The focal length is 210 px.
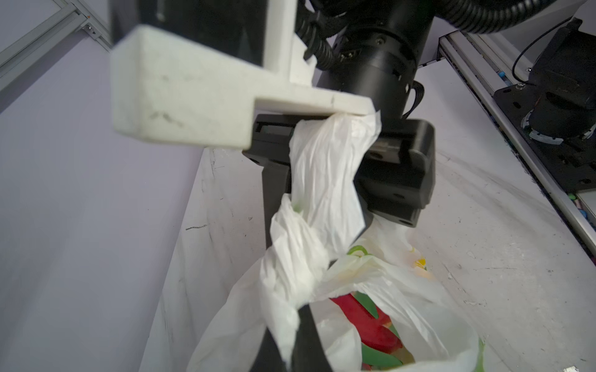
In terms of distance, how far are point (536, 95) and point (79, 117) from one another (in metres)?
0.838

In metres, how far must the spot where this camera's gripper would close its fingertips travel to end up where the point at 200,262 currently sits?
0.448

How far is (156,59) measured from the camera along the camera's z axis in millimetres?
41

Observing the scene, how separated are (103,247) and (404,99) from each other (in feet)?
1.821

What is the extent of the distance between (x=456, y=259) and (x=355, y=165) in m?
0.316

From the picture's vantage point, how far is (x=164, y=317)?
17.32 inches

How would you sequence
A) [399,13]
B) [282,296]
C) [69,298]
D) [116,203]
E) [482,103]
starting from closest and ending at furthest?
[282,296], [399,13], [69,298], [482,103], [116,203]

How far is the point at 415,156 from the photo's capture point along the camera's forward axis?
8.0 centimetres

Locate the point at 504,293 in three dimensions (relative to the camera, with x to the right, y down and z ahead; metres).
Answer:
(0.262, 0.127, 0.258)

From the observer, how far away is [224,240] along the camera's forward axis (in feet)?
1.568

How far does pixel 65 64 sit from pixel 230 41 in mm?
603

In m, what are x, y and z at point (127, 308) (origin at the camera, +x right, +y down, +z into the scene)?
(-0.340, 0.242, 0.431)

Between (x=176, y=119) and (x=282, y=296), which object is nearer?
(x=176, y=119)

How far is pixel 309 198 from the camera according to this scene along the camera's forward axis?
0.080m

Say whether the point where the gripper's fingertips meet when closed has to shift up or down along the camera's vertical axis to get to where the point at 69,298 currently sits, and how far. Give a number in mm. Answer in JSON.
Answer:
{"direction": "down", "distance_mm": 135}

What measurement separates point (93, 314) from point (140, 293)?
8.1 cm

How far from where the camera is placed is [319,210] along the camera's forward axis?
7.8cm

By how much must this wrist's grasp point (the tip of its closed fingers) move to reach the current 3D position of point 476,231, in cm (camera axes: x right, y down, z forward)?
(26.5, 1.4, 20.5)

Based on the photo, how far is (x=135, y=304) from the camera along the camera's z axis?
44.5 centimetres

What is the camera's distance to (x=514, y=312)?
0.247 m

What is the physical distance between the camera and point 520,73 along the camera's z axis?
1.256ft

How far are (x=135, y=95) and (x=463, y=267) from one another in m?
0.381

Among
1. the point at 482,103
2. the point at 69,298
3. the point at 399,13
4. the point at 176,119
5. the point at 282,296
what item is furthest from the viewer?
the point at 482,103

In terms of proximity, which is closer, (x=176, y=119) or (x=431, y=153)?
(x=176, y=119)

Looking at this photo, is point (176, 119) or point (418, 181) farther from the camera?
point (418, 181)

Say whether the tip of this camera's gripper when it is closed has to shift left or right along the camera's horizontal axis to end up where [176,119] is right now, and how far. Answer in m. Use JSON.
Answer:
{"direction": "left", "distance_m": 0.024}

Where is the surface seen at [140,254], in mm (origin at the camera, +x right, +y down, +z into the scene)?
(-345, 152, 474)
